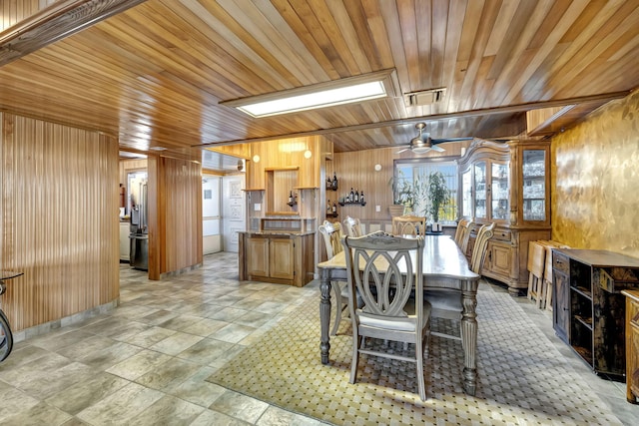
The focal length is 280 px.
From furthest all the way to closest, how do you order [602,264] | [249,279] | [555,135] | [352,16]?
[249,279]
[555,135]
[602,264]
[352,16]

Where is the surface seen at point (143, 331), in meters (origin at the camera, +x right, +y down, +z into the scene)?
(-1.86, 1.25, 2.95)

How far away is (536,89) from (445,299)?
191cm

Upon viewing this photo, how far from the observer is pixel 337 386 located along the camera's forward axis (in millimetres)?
1998

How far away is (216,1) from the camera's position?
133 centimetres

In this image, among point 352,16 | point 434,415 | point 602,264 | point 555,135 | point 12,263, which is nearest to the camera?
point 352,16

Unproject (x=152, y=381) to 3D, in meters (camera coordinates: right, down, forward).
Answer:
(-1.25, 1.26, 2.08)

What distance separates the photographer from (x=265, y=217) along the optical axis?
199 inches

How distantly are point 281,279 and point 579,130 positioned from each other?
4.36 m

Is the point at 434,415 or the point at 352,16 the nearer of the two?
the point at 352,16

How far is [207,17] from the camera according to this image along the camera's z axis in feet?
4.71

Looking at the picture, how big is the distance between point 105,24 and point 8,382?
2637 mm

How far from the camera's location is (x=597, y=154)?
2777 mm

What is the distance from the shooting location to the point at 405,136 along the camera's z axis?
5.15 m

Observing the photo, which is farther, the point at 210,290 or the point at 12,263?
the point at 210,290

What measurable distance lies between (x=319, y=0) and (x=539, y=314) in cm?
391

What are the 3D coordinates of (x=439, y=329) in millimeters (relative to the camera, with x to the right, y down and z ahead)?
(1284, 1247, 2984)

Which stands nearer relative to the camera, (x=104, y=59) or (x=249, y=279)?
(x=104, y=59)

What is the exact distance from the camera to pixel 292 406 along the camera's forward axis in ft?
5.90

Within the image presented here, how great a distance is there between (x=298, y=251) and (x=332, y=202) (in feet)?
7.08

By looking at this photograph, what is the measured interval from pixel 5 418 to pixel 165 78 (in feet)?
8.02

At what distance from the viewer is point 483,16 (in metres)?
1.44

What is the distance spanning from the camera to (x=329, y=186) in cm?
598
